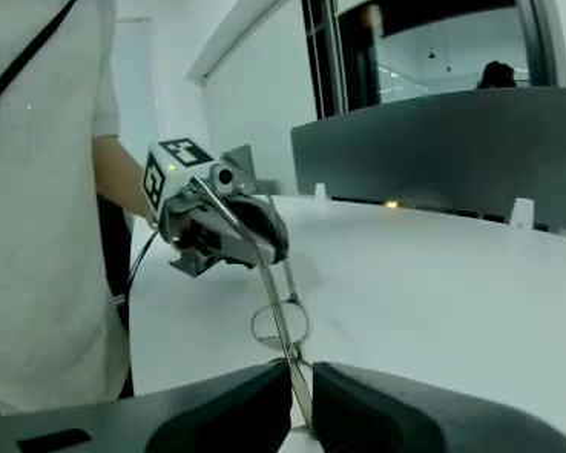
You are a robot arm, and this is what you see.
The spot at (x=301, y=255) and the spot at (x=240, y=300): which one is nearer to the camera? The closer one is the spot at (x=240, y=300).
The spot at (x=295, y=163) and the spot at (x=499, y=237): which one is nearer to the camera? The closer one is the spot at (x=499, y=237).
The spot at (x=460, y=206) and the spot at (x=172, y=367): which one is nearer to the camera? The closer one is the spot at (x=172, y=367).
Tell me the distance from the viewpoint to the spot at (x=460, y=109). 36.1 centimeters, roughly.
